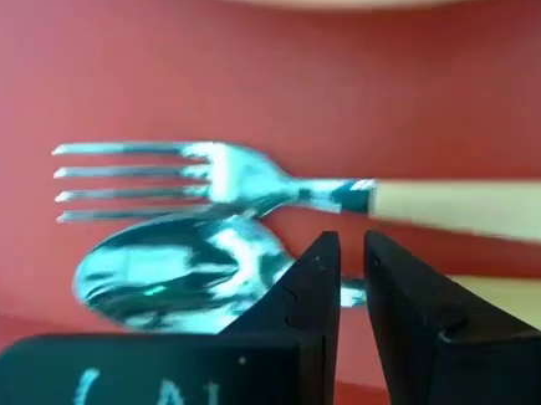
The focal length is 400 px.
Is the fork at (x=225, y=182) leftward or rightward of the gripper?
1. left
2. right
1.
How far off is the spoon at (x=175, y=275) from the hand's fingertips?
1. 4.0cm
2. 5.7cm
2.
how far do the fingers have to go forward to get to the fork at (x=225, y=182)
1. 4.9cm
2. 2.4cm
2.
